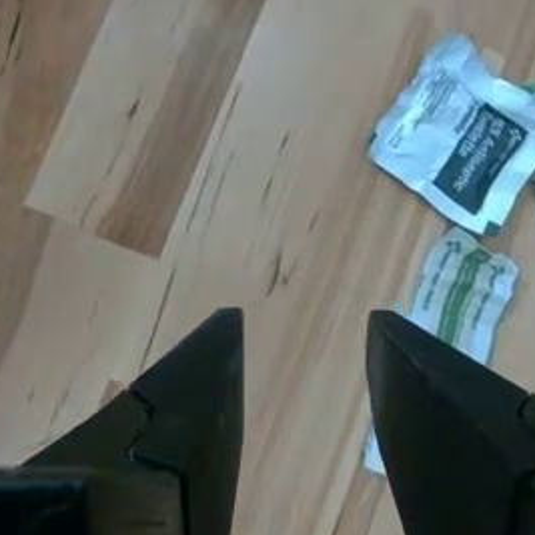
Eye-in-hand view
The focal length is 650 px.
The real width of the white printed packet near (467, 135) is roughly 5.4 cm.
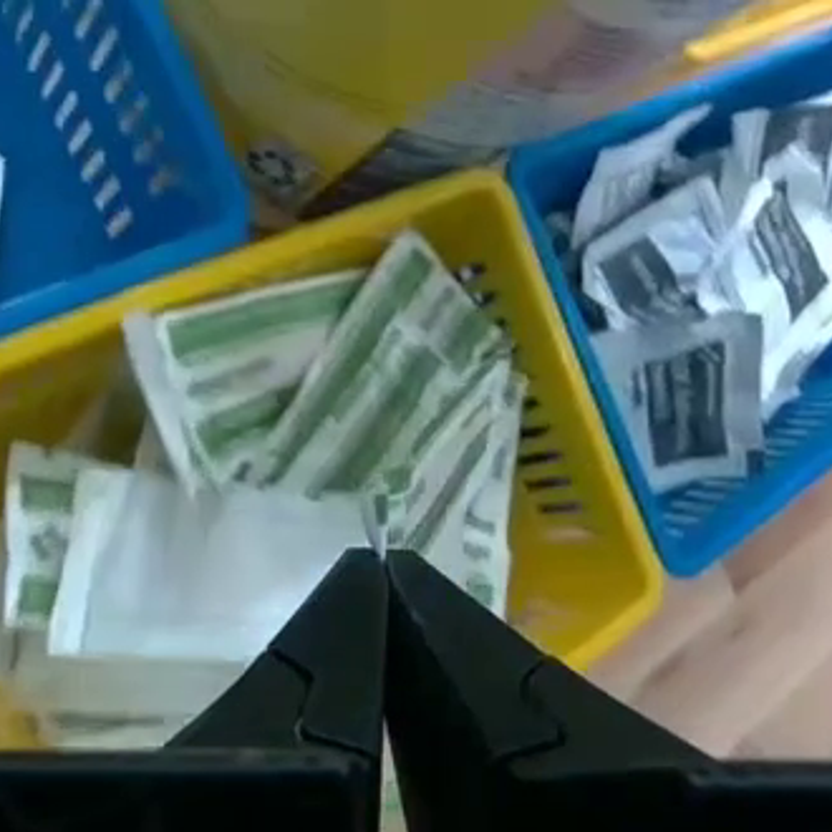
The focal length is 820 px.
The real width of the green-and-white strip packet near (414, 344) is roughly 3.3 cm.
